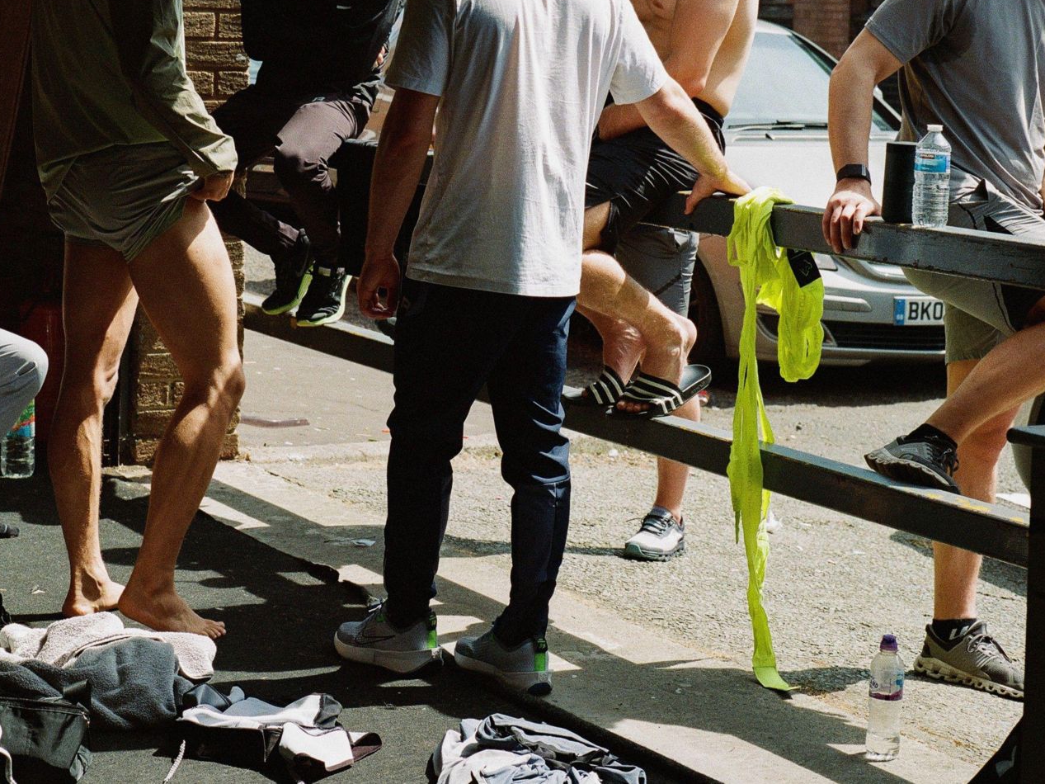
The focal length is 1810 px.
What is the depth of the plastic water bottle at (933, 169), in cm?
427.0
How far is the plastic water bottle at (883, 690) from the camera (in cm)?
425.0
